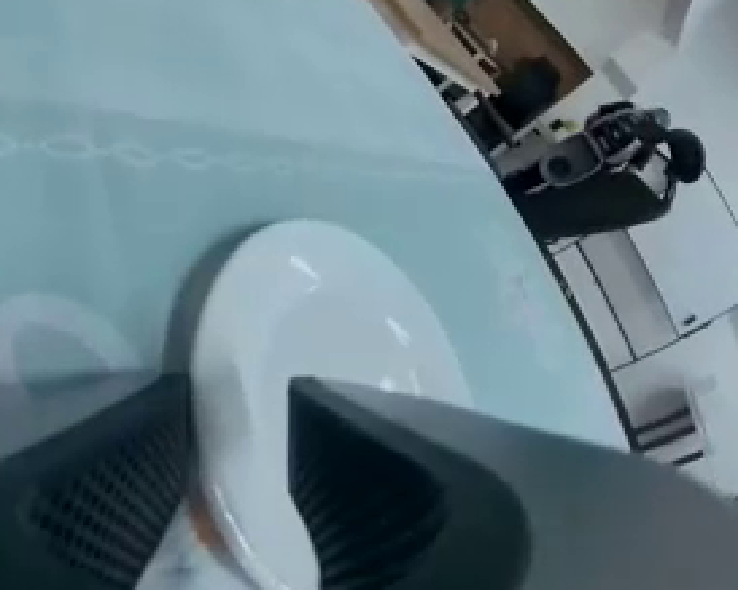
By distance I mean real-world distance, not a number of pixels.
Input: I'm wondering how far the point at x=14, y=311 is from the point at x=440, y=187. Spell it out.
Output: three hundred forty-four millimetres
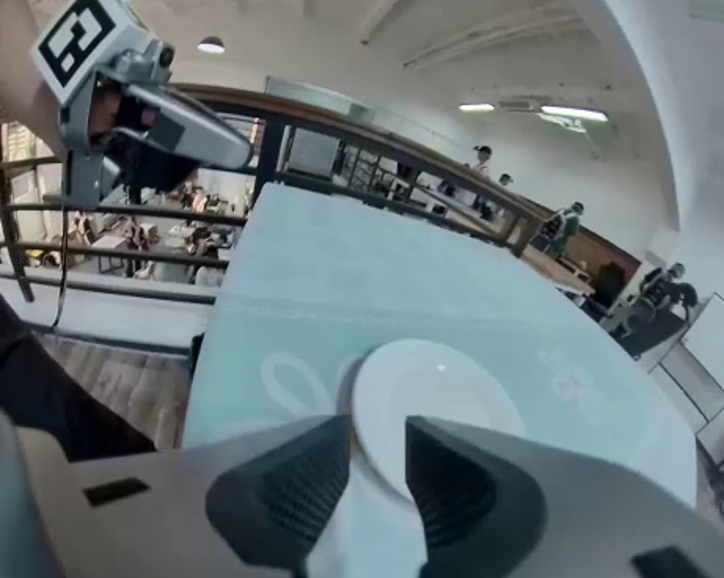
Input: I'm wondering how far the point at x=500, y=391 is from the point at x=539, y=275. Spell it out.
Output: eight hundred two millimetres
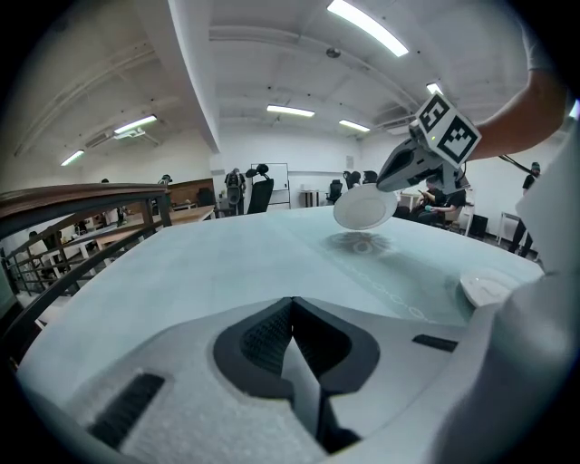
Input: I'm wondering how far the point at x=409, y=307 is from the point at x=183, y=142. Spell it out.
Output: five thousand two hundred nine millimetres
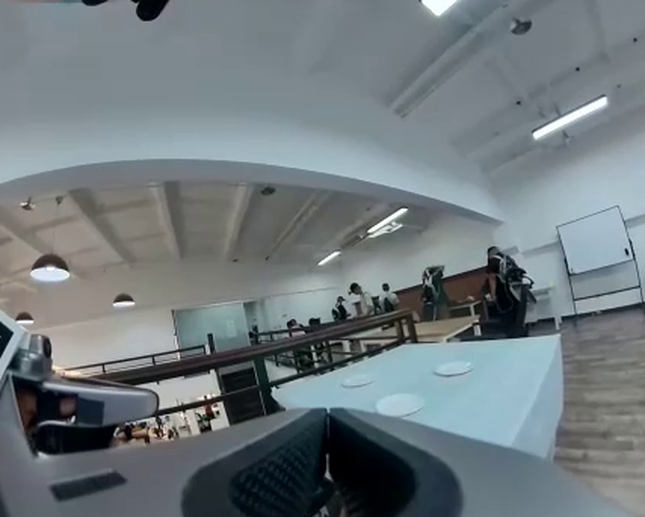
Input: I'm wondering how far the point at x=333, y=210 is from the point at x=455, y=405. Spell it out.
Output: four thousand eight hundred sixty-eight millimetres
